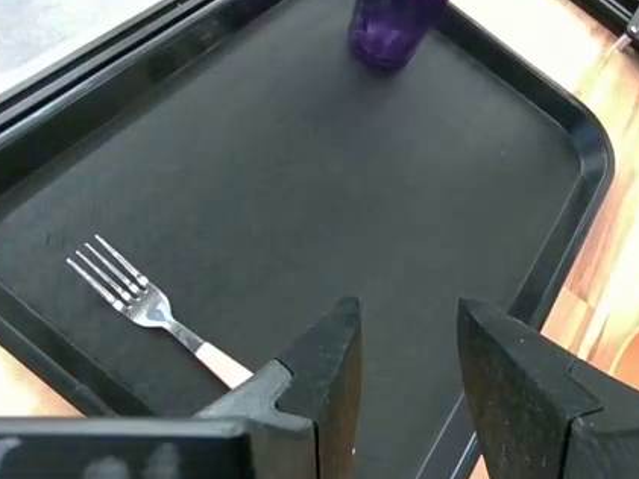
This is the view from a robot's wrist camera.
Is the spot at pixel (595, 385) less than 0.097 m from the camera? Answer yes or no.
yes
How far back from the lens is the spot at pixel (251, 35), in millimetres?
426 mm
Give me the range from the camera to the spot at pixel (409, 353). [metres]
0.338 m
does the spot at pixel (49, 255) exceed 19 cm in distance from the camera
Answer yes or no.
yes
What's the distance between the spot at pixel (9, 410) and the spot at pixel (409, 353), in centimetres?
23.6 cm
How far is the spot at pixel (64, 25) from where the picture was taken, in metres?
1.455 m
